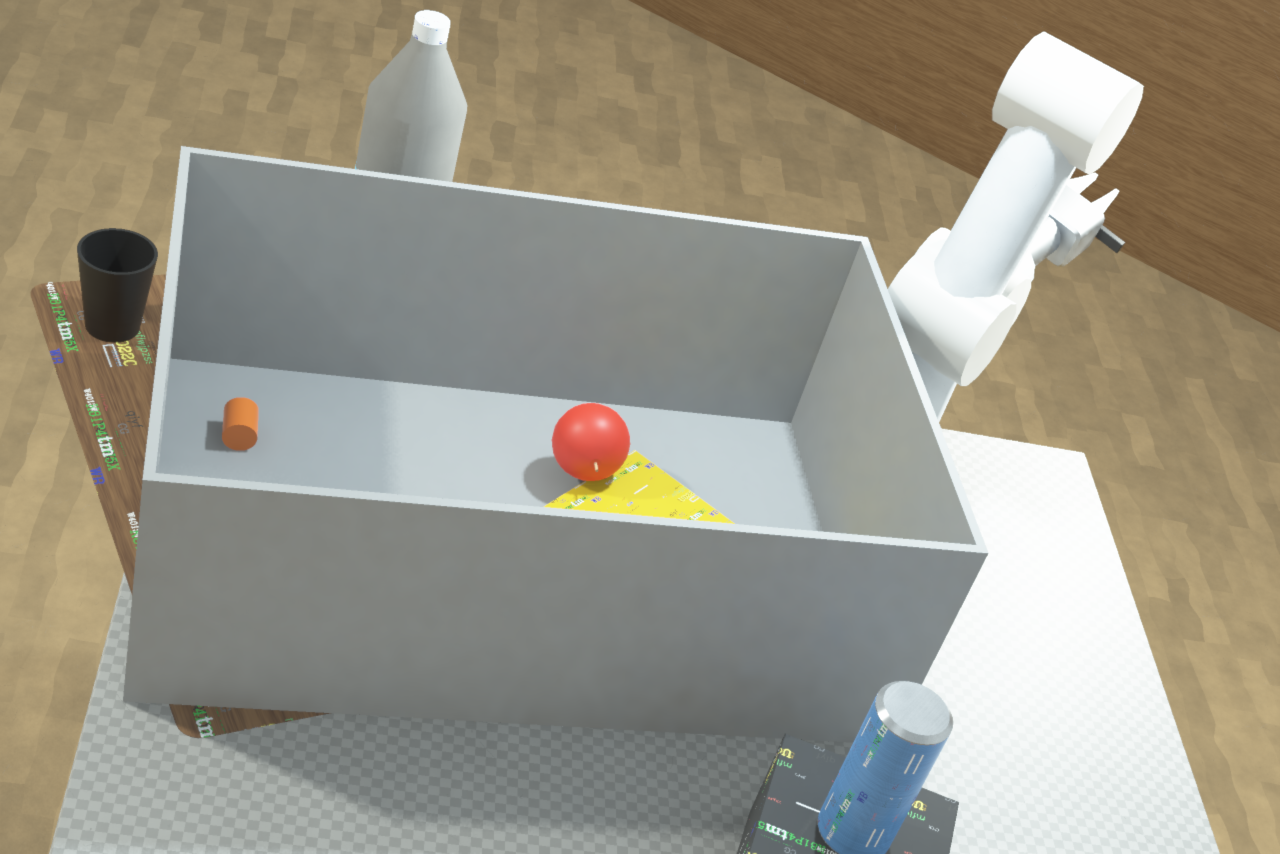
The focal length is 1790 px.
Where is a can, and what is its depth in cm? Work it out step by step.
Pixel: (885, 769)
Edge pixels: (848, 753), (920, 789)
Apparent span = sqrt((920 - 848)^2 + (789 - 753)^2) = 80 px
Real span: about 5.2 cm
Depth = focal length * real span / apparent span = 1790 * 5.2 / 80 = 116.3 cm
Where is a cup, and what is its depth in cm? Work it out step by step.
Pixel: (115, 281)
Edge pixels: (117, 228), (117, 342)
Apparent span = 342 - 228 = 114 px
Real span: about 10.1 cm
Depth = focal length * real span / apparent span = 1790 * 10.1 / 114 = 158.6 cm
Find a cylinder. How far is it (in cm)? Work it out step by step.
Pixel: (240, 424)
Edge pixels: (239, 450), (241, 397)
Apparent span = sqrt((241 - 239)^2 + (450 - 397)^2) = 53 px
Real span: about 4.5 cm
Depth = focal length * real span / apparent span = 1790 * 4.5 / 53 = 152.0 cm
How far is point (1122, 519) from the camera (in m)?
3.321
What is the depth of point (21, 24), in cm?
369.8
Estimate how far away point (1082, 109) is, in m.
1.471
